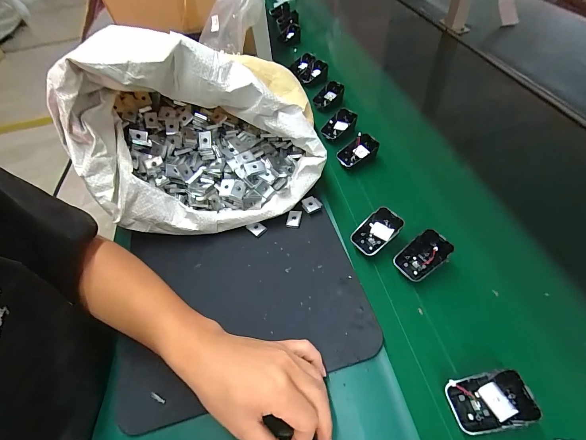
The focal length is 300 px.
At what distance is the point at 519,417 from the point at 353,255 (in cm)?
23.7

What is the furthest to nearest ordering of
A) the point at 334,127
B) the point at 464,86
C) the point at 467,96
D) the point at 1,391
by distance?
the point at 467,96, the point at 464,86, the point at 334,127, the point at 1,391

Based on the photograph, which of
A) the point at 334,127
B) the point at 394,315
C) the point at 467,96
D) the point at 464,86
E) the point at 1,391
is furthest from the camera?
the point at 467,96

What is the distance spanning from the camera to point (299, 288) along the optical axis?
0.384 metres

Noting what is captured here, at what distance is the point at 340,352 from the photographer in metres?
0.330

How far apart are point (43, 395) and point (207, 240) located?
0.783 feet

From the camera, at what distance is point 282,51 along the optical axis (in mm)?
910

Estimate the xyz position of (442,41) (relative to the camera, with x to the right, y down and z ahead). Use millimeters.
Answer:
(454, -542, 899)

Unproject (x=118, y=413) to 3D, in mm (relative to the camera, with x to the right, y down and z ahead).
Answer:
(-186, 206, 314)

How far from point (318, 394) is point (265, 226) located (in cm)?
24.4

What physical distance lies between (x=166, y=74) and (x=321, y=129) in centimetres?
29.9

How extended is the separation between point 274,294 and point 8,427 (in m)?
0.256

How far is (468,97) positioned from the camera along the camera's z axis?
129.5cm

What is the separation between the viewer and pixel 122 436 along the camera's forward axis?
0.303m

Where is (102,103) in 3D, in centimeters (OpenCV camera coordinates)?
(-25.6, -15.6, 39.6)

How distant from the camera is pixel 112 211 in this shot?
15.89 inches

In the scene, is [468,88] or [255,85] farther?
[468,88]

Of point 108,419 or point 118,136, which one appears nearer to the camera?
point 108,419

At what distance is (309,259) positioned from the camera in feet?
1.336

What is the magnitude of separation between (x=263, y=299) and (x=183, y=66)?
0.316 m

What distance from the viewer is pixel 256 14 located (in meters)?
0.705

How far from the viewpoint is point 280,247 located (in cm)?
42.4
